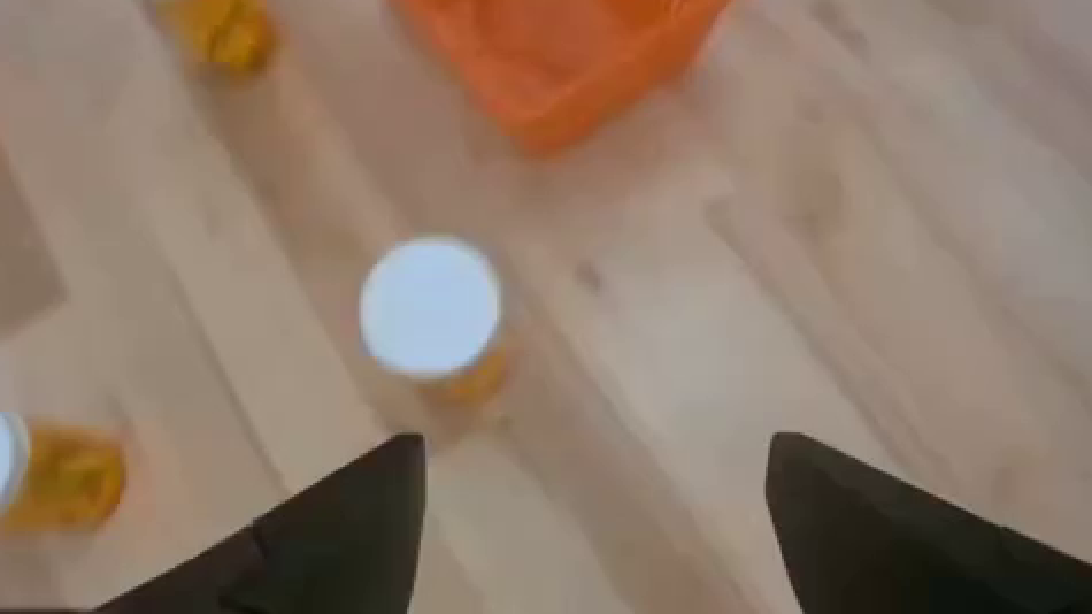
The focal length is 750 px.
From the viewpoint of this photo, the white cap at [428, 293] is 233 mm away.
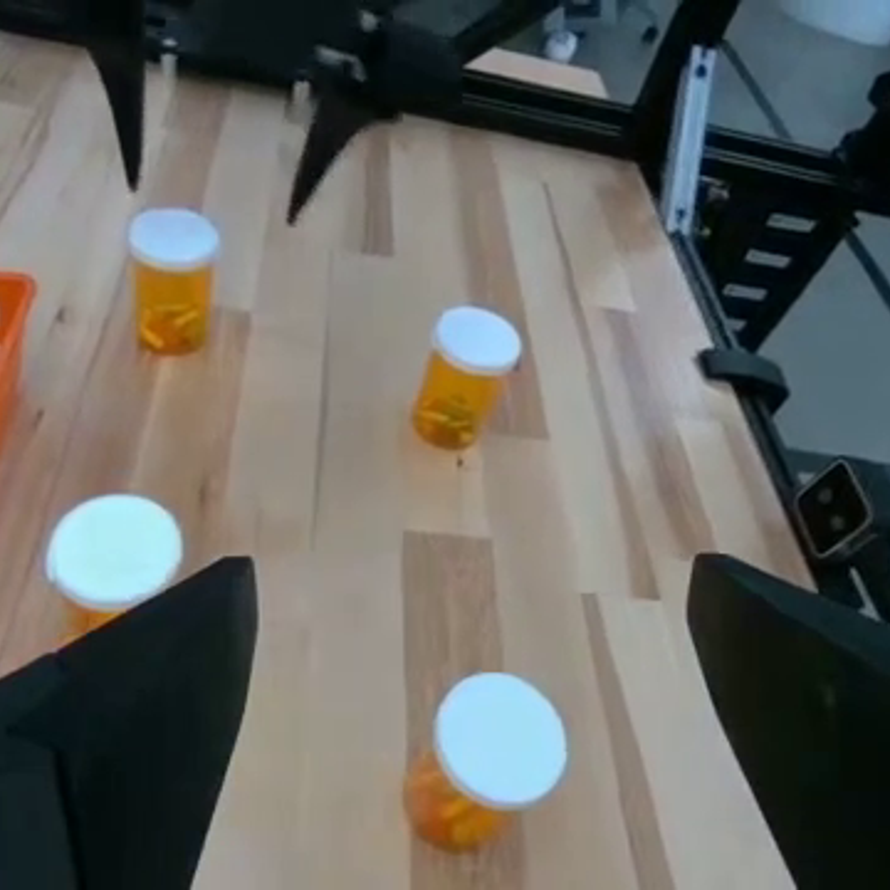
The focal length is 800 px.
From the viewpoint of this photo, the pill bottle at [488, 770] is 258 mm away.
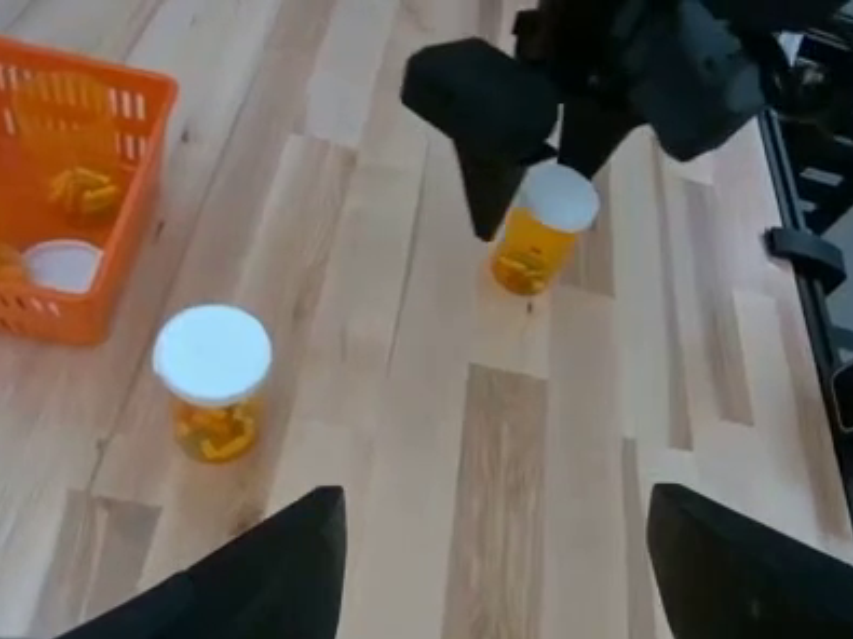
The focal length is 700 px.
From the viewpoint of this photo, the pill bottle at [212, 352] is 277 mm away.
